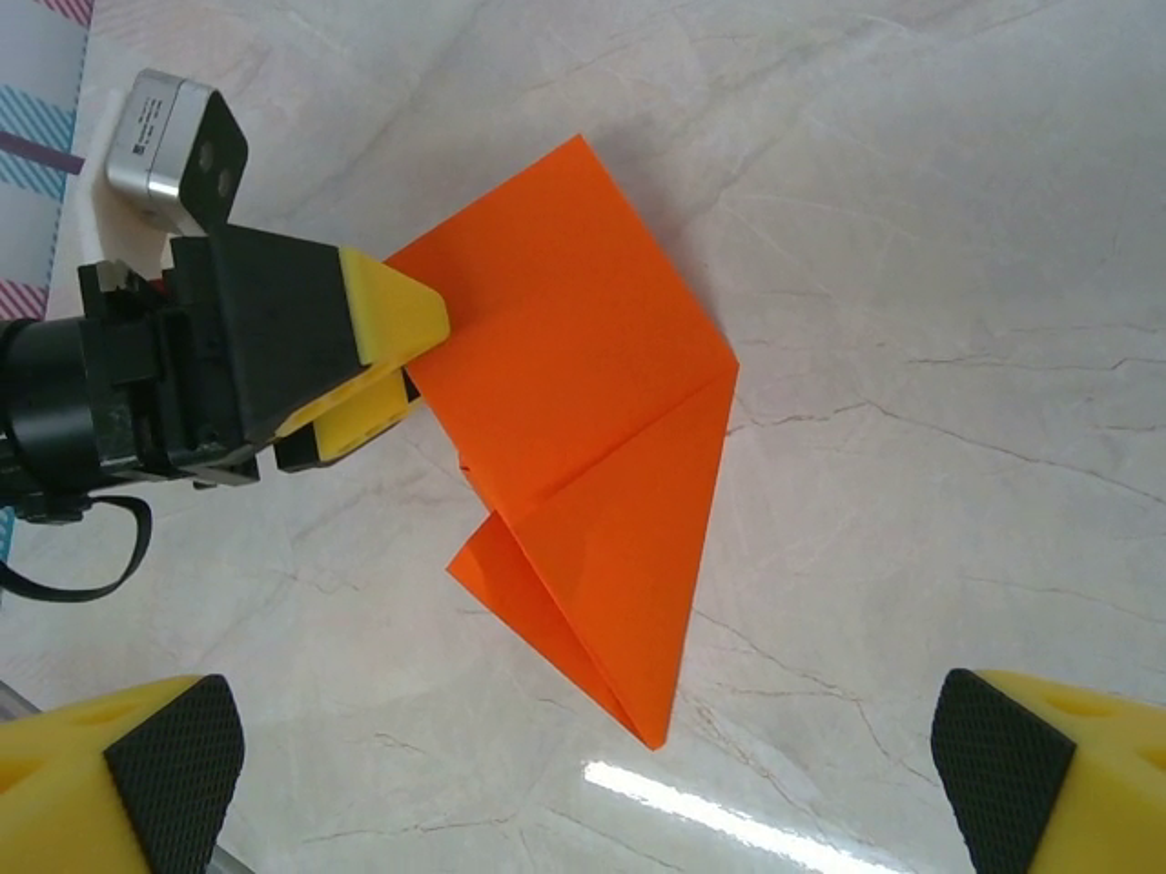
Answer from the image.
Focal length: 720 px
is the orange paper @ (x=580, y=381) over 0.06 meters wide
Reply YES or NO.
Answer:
YES
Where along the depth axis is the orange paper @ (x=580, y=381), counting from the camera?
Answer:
That's 9 inches.
